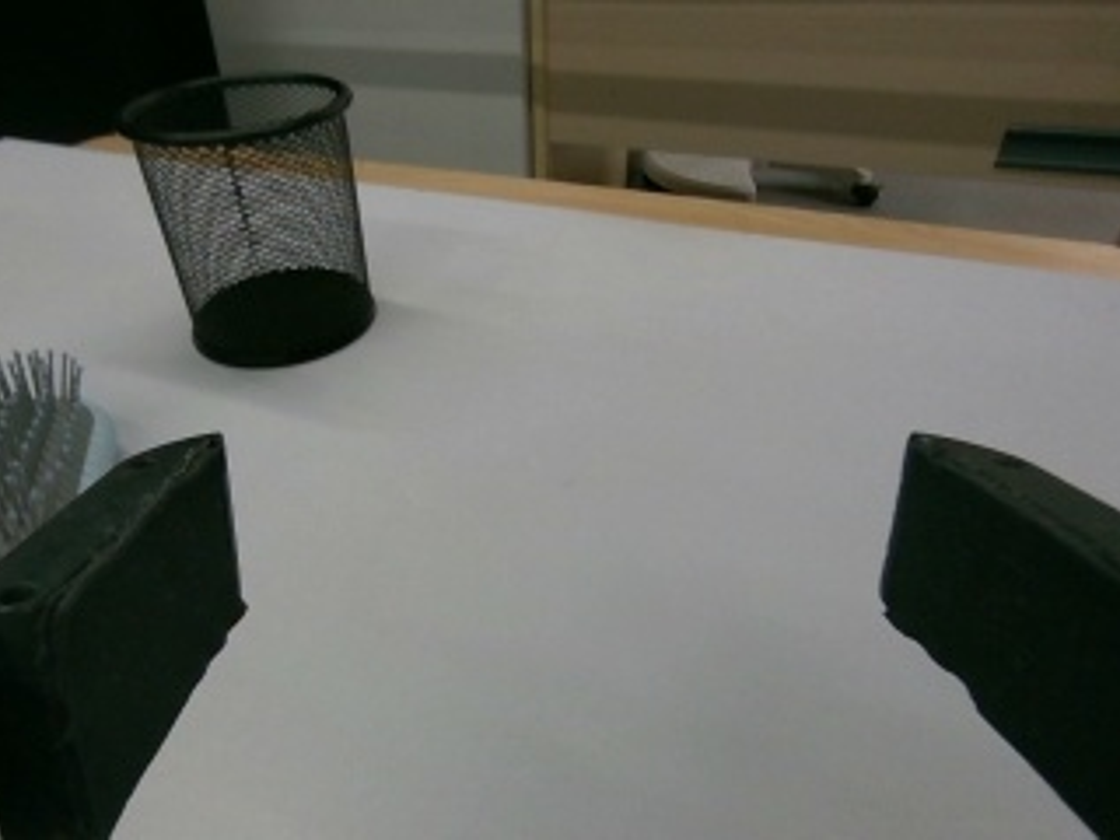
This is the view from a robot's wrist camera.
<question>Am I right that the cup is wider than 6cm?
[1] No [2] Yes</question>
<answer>[2] Yes</answer>
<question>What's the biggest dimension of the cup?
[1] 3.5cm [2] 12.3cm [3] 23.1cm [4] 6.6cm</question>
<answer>[2] 12.3cm</answer>
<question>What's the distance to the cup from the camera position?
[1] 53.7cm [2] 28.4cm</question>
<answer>[2] 28.4cm</answer>
